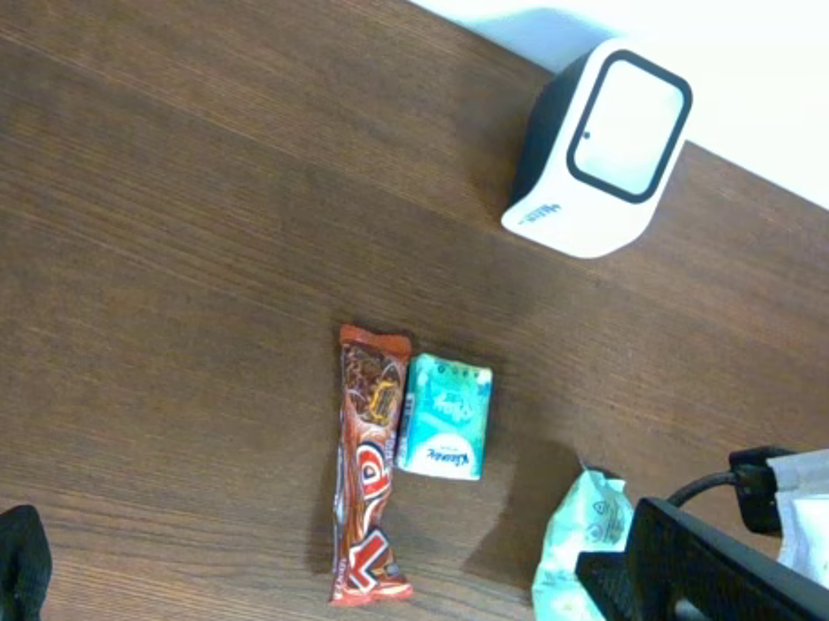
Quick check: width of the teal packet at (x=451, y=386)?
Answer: 56 millimetres
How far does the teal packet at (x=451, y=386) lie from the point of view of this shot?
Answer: 381 millimetres
